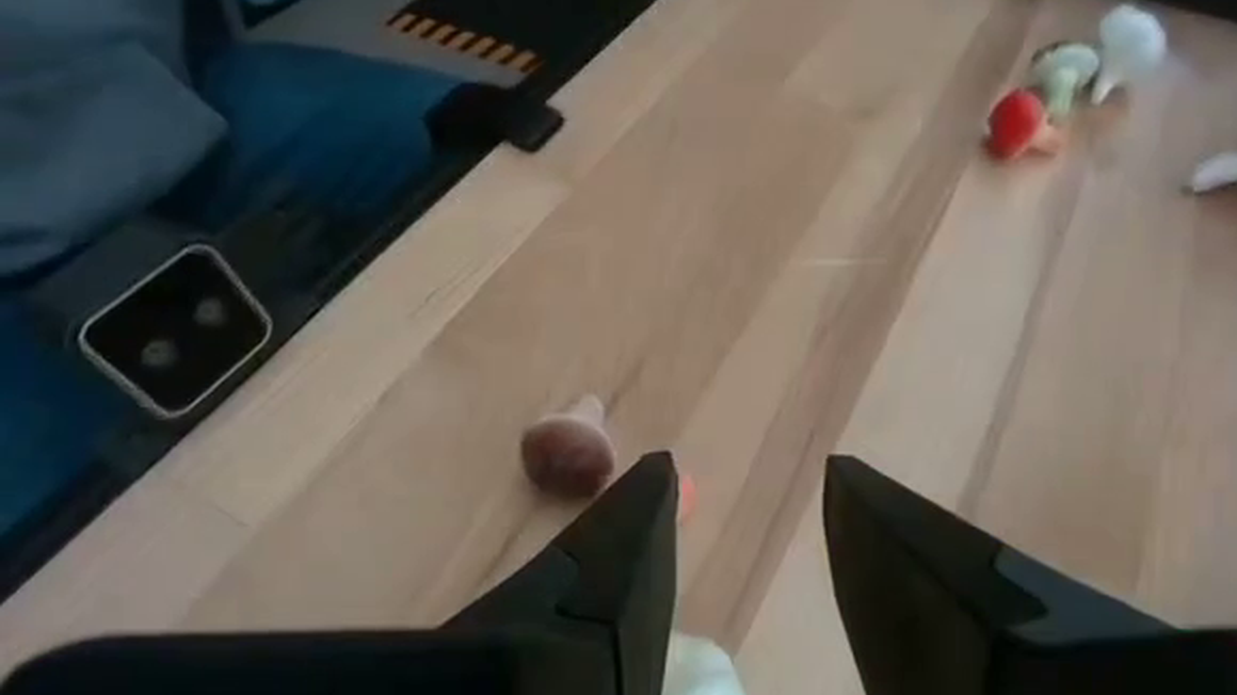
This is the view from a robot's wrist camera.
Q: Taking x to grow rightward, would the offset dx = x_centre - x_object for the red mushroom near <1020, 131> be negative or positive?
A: negative
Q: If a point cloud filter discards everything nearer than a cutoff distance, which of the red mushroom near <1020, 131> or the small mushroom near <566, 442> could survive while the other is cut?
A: the red mushroom
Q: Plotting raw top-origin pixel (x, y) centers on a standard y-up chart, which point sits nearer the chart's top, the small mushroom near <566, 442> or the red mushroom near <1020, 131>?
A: the small mushroom
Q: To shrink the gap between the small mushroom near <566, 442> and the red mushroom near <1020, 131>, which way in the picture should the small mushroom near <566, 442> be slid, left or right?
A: right
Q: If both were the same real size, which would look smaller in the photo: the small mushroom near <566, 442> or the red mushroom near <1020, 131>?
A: the red mushroom
